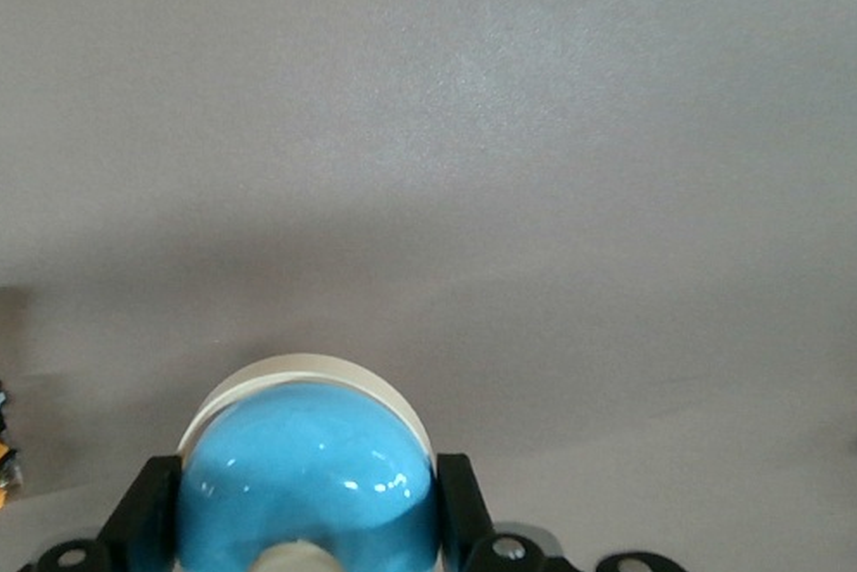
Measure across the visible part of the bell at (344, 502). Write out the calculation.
True size ≈ 5.4 cm
Opposite edges: (178, 502), (434, 502)
Size in pixels = 434 − 178 = 256 px
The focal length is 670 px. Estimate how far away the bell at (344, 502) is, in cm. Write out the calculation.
Distance from the camera = focal length × true size / size in pixels = 670 × 5.4 / 256 = 14.1 cm
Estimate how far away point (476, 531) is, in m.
0.121
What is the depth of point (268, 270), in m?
0.235
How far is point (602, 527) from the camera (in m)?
0.245
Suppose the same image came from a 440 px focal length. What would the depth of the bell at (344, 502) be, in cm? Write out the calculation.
Distance from the camera = focal length × true size / size in pixels = 440 × 5.4 / 256 = 9.3 cm
